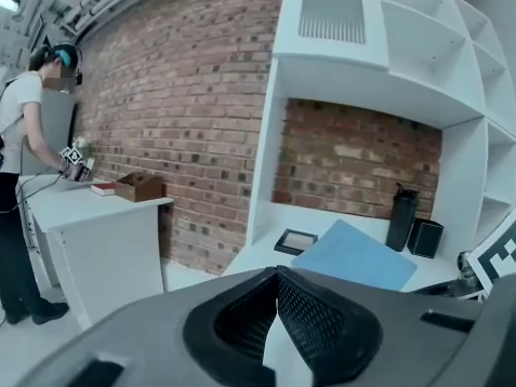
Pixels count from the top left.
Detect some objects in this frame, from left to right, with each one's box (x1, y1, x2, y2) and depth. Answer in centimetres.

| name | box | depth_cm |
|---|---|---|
| brown cardboard box | [115, 172, 162, 202] | 60.2 |
| black water bottle | [385, 184, 418, 252] | 44.0 |

